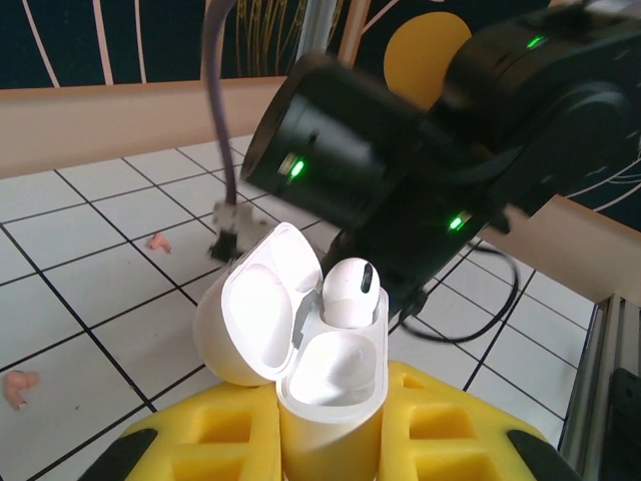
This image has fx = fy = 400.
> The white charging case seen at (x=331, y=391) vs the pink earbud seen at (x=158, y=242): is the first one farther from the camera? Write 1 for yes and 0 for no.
0
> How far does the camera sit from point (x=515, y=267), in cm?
66
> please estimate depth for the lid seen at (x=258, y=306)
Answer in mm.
83
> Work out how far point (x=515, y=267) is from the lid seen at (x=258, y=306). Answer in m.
0.68
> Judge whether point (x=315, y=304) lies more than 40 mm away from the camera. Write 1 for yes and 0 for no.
1
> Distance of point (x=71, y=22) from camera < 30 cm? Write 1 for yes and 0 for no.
0
